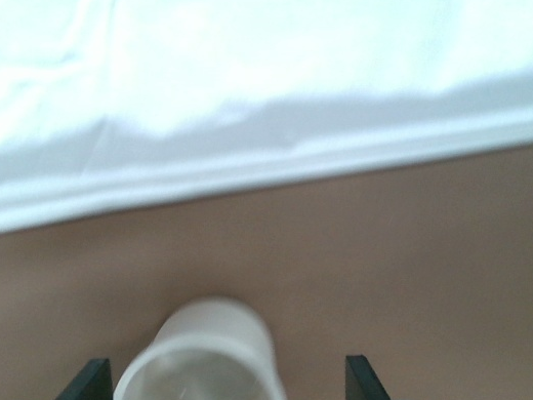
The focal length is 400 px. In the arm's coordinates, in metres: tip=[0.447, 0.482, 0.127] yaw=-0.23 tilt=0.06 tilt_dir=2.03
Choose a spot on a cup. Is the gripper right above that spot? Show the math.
Cup: pixel (199, 397)
Where the gripper would land: (245, 285)
Error right in the image ≈ -0.036 m
Error up in the image ≈ -0.083 m
Image right, in the arm's axes = (cos(yaw), sin(yaw)) = (cos(-0.23), sin(-0.23)) = (0.974, -0.228)
Image up, in the arm's axes = (-sin(yaw), cos(yaw)) = (0.228, 0.974)
Move = error right * image right + error up * image up = -0.036 * (0.974, -0.228) + (-0.083) * (0.228, 0.974) = (-0.054, -0.073) m
New position = tip + move = (0.447, 0.482) + (-0.054, -0.073) = (0.393, 0.409) m
Length of the move = sqrt((-0.054)^2 + (-0.073)^2) = 0.091 m
Lined up (within 0.02 m)? 0.091 >= 0.02, so no
